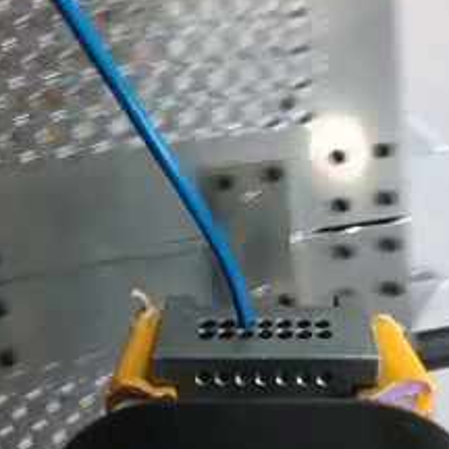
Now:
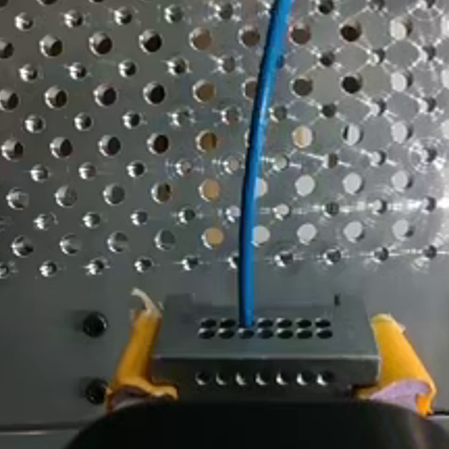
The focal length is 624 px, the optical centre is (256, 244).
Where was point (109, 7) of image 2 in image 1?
out of view
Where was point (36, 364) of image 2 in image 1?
out of view
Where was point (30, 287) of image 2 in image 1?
out of view
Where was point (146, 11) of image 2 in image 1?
out of view
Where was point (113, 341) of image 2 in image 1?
out of view
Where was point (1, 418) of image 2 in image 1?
out of view
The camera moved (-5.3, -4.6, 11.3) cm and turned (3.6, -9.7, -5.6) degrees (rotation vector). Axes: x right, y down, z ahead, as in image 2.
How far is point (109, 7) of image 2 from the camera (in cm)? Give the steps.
In image 1: out of view, so can't triangulate
Depth by eye ≈ 25.1 cm
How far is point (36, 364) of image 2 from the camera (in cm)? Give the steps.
In image 1: out of view, so can't triangulate
Depth by eye ≈ 27.1 cm
